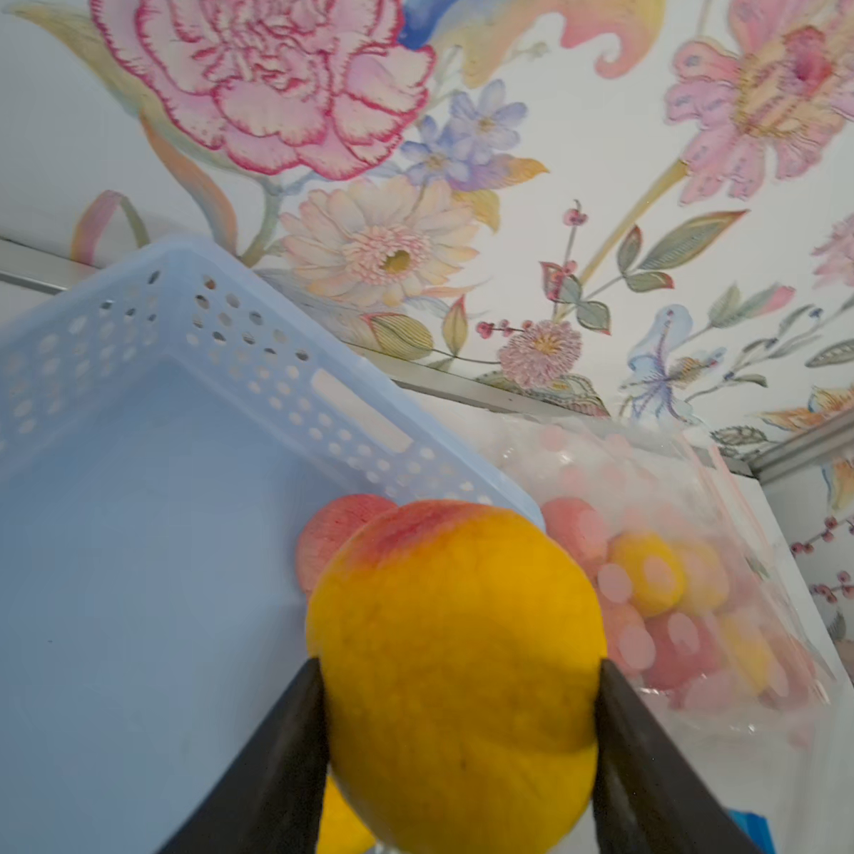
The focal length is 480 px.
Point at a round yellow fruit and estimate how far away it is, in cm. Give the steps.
Location: (454, 637)
Edges: (323, 678), (598, 678)
Size in pixels = 598 − 323 = 275 px
Real size ≈ 4.8 cm
Depth = focal length × real size ÷ size in pixels = 480 × 4.8 ÷ 275 = 8.4 cm
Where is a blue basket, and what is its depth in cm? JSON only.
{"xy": [45, 519], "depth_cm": 22.4}
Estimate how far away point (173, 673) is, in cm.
22.3
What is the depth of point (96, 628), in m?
0.215
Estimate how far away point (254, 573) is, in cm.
26.3
